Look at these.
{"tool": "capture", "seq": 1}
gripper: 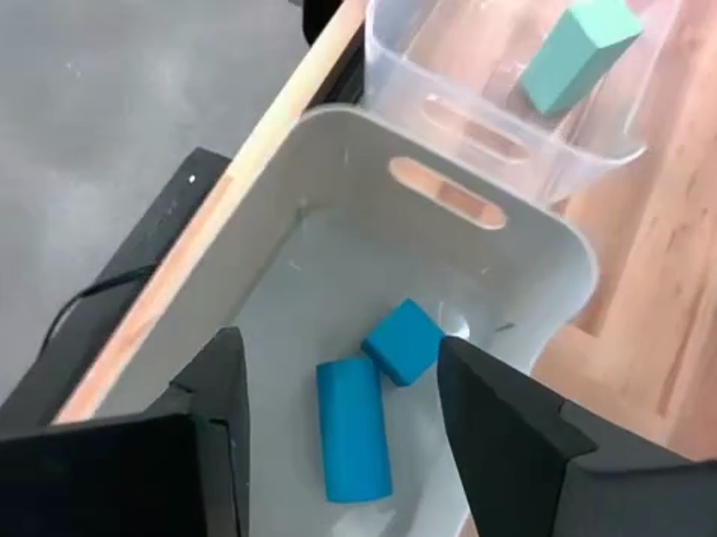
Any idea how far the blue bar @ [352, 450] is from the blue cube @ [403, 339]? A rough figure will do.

Approximately 5 centimeters.

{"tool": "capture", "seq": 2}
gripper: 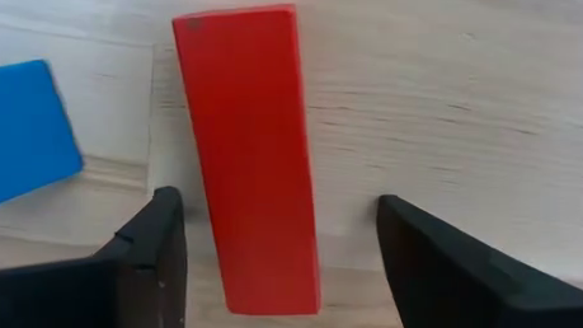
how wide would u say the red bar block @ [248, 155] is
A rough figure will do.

Approximately 2 centimeters.

